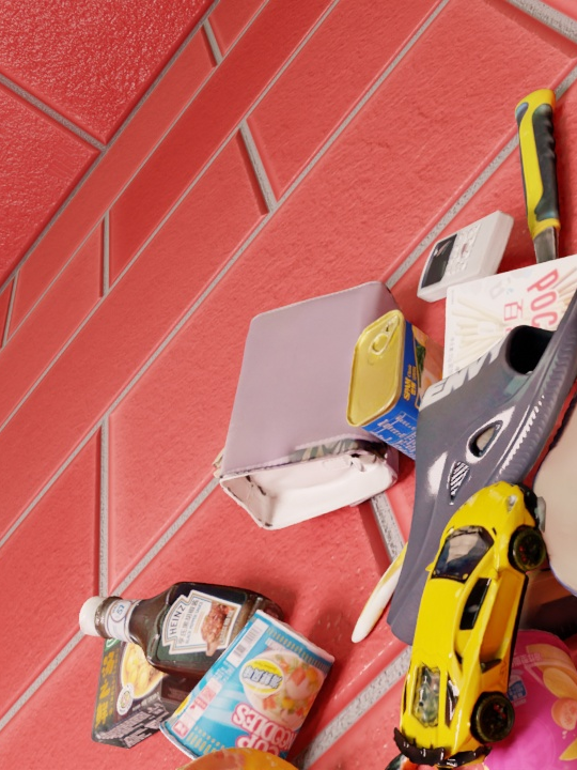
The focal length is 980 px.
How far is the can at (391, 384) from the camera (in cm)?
77.8
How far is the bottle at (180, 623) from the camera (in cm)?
84.8
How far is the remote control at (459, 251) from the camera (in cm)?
84.2
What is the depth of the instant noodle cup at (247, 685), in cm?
73.0
